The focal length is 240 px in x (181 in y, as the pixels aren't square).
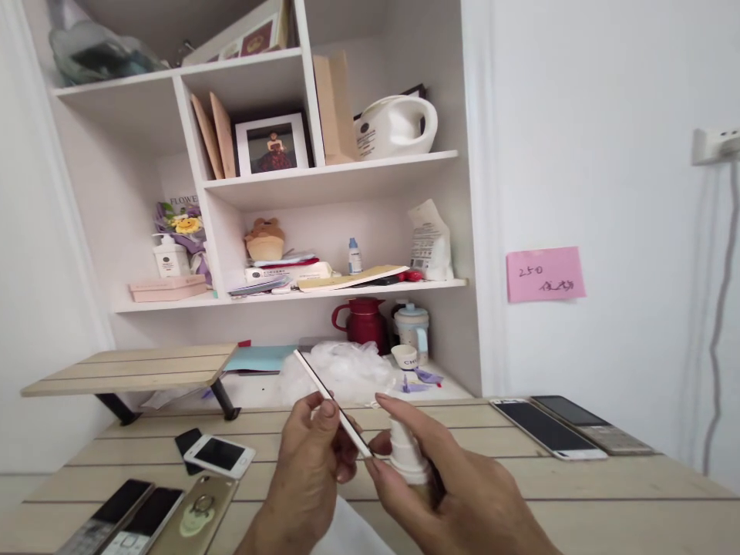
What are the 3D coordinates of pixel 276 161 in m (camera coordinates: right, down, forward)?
(-0.223, -0.383, 0.558)

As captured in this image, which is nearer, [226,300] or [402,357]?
[226,300]

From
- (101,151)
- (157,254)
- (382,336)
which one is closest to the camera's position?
(101,151)

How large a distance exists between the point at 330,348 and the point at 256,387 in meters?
0.27

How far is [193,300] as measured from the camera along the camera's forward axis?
0.51m

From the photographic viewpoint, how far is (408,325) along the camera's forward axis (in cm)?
81.1

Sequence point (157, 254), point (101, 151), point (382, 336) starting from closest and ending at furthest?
point (101, 151), point (157, 254), point (382, 336)

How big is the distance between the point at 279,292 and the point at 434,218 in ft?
1.36

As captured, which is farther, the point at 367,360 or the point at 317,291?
the point at 367,360

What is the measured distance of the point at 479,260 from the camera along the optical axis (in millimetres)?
597

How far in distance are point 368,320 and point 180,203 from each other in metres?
0.86

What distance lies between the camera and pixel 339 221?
899 mm

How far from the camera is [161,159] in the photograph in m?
0.67

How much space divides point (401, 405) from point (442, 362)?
700mm

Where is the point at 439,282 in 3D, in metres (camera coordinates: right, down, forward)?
(0.146, 0.016, 0.634)

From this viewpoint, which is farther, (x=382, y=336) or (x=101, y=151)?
(x=382, y=336)

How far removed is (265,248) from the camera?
714 millimetres

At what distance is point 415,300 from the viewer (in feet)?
3.04

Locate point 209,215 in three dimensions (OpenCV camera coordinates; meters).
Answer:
(-0.348, -0.185, 0.465)

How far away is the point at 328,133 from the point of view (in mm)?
508

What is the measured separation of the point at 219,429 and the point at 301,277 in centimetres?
52.0

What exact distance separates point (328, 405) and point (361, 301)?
2.063ft

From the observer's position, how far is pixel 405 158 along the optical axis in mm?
556
